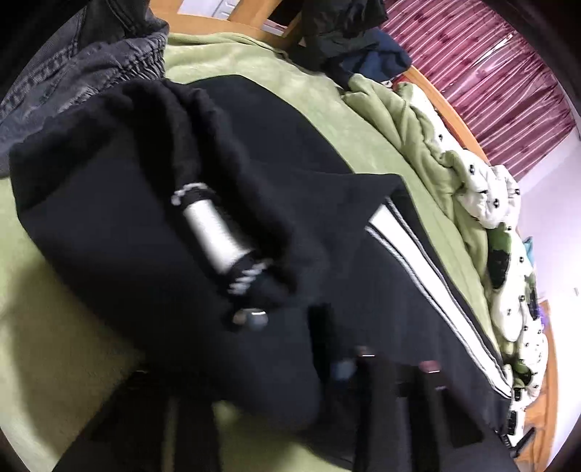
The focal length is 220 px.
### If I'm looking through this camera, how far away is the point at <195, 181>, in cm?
10.1 centimeters

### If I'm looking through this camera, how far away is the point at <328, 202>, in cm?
16.5 centimeters

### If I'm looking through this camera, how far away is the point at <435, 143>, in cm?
43.2 centimeters

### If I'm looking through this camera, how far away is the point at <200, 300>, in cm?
8.8 centimeters

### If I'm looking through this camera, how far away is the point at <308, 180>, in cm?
16.6 centimeters

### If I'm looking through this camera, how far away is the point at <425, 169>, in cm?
46.4 centimeters

